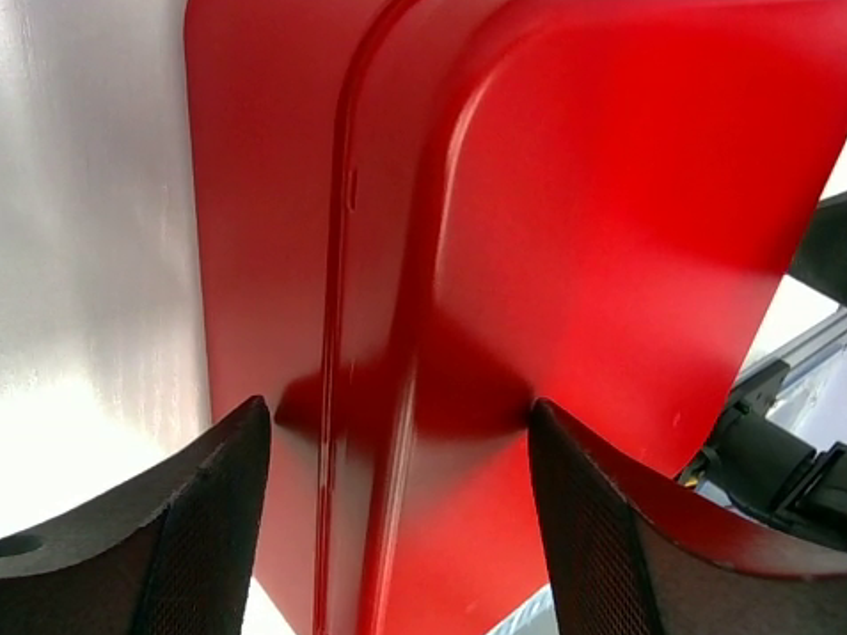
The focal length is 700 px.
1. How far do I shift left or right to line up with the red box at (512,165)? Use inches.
right 0.7
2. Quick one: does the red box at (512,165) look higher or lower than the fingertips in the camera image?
higher
